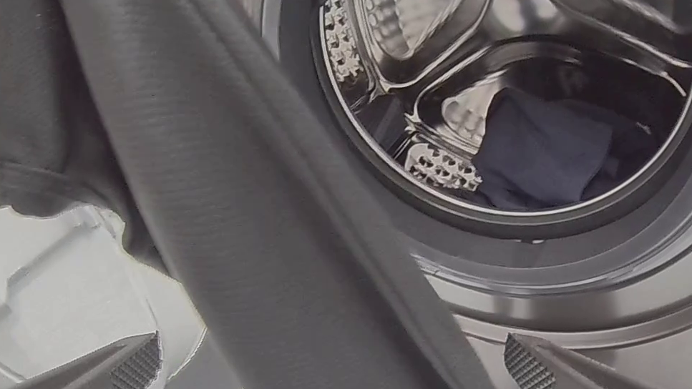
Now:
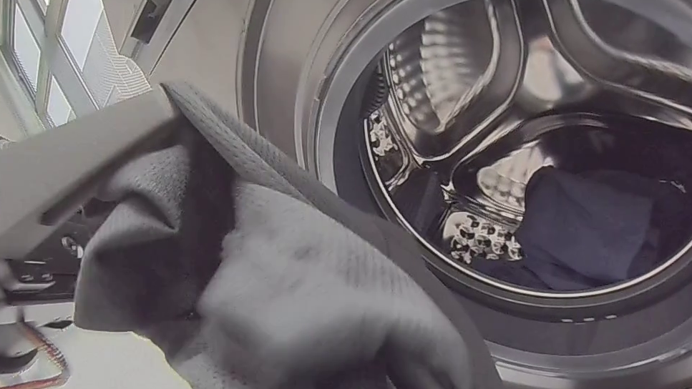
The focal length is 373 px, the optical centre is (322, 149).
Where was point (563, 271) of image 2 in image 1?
[517, 195]
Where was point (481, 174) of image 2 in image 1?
[447, 105]
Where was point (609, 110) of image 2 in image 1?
[580, 45]
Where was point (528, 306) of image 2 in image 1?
[476, 221]
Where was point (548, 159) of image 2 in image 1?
[512, 86]
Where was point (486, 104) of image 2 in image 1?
[454, 29]
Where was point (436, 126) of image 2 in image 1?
[405, 52]
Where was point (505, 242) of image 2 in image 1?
[464, 175]
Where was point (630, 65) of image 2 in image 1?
[603, 0]
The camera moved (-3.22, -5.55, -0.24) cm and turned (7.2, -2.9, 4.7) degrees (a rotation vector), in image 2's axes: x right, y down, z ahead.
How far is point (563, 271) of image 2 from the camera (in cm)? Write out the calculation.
Same point in image 1: (517, 195)
Lens distortion: too large to triangulate
Depth by eye ~ 33.7 cm
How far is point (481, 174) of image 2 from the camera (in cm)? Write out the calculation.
Same point in image 1: (447, 105)
Lens distortion: too large to triangulate
Depth by eye ~ 54.6 cm
